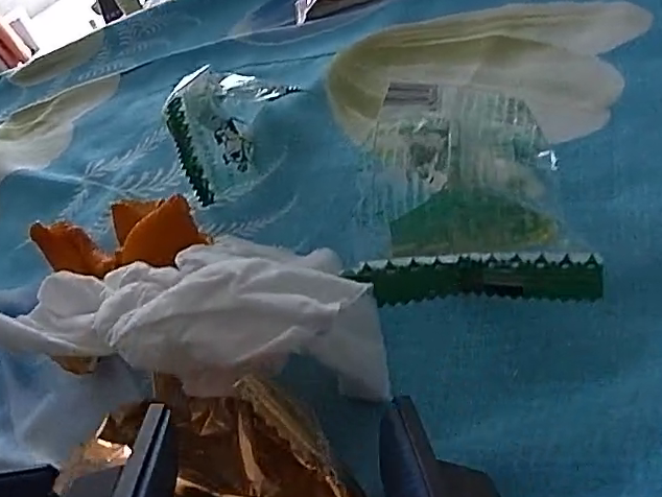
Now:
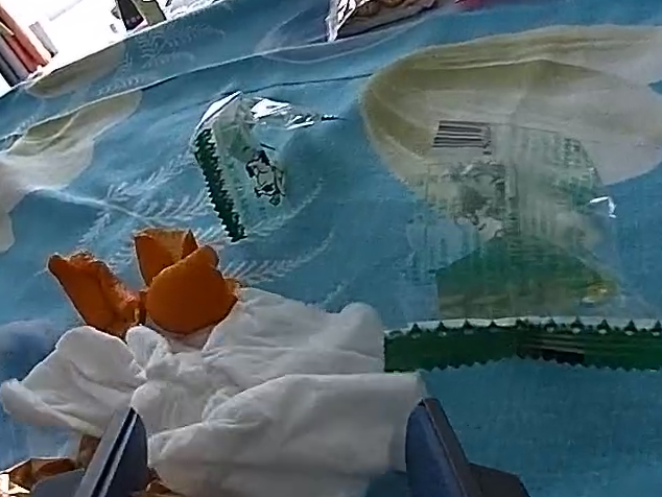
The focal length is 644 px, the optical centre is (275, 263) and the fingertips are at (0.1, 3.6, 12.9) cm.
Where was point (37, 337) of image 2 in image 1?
[19, 303]
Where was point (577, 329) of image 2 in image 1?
[516, 263]
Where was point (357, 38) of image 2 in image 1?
[324, 20]
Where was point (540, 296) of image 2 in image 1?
[484, 239]
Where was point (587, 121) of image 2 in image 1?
[536, 89]
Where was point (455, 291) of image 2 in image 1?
[408, 240]
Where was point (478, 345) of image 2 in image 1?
[424, 281]
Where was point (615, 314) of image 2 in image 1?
[553, 250]
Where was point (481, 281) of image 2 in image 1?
[429, 227]
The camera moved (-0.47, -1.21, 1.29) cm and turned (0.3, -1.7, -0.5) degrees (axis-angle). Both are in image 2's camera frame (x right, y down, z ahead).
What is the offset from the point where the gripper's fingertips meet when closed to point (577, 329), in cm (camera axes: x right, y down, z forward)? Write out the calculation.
Match in image 1: (516, 263)
Lens distortion: too large to triangulate
Depth ≈ 11.9 cm
Right of the camera ≈ 6.1 cm
Down from the camera ≈ 1.3 cm
Offset = (right, down, depth) - fingertips = (6.1, 1.3, 11.9) - (0.1, 3.6, 12.9) = (6.0, -2.3, -1.0) cm
Is that point where the fingertips would close? no
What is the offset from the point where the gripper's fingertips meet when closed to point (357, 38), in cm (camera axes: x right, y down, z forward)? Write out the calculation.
Match in image 1: (324, 20)
Lens distortion: too large to triangulate
Depth ≈ 29.1 cm
Right of the camera ≈ 3.9 cm
Down from the camera ≈ -10.7 cm
Offset = (right, down, depth) - fingertips = (3.9, -10.7, 29.1) - (0.1, 3.6, 12.9) = (3.8, -14.3, 16.2) cm
Is that point where the fingertips would close? no
